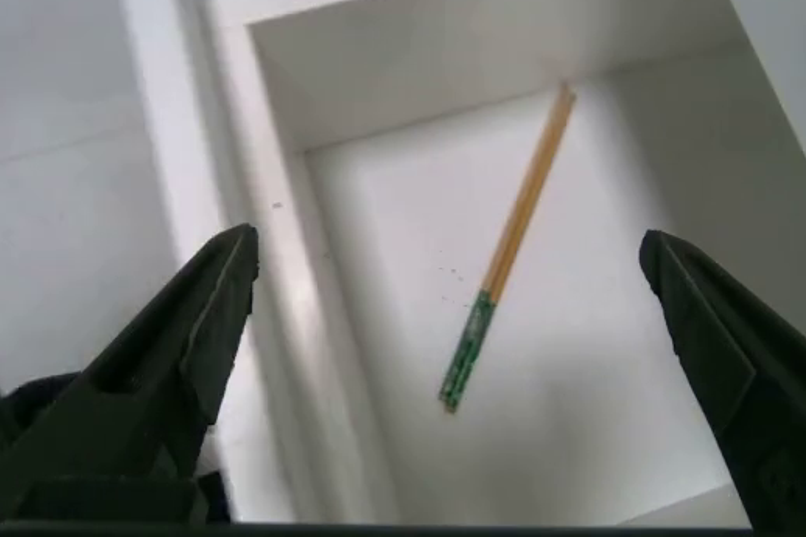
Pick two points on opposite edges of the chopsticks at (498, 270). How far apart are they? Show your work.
True size ≈ 24.6 cm
Edges: (445, 407), (570, 89)
Size in pixels = sqrt((570 - 445)^2 + (407 - 89)^2) = 342 px
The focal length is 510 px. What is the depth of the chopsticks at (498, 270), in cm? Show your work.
Distance = focal length * true size / size in pixels = 510 * 24.6 / 342 = 36.7 cm
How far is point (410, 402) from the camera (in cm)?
32.6
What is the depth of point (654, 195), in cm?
35.5
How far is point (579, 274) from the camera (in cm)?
34.3
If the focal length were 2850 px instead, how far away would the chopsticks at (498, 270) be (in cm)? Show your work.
Distance = focal length * true size / size in pixels = 2850 * 24.6 / 342 = 205.0 cm
